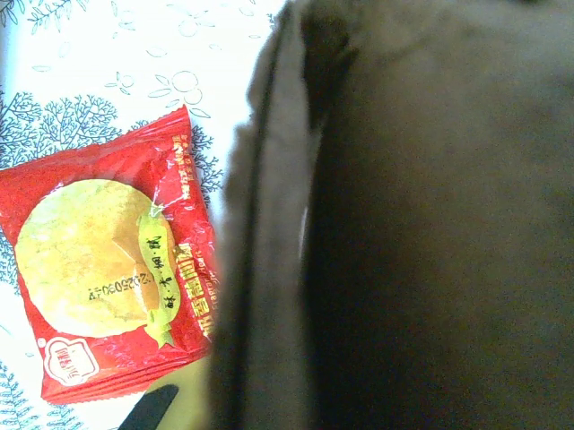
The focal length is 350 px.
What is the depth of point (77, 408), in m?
0.147
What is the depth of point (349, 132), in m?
0.163
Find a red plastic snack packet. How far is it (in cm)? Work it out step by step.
Pixel: (108, 228)
Edges: (20, 283), (213, 236)
Apparent size = sqrt((213 - 20)**2 + (283 - 236)**2) = 199 px
True size ~ 7.5 cm
Distance from the camera = focal length * true size / apparent size = 350 * 7.5 / 199 = 13.2 cm
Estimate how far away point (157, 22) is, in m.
0.153
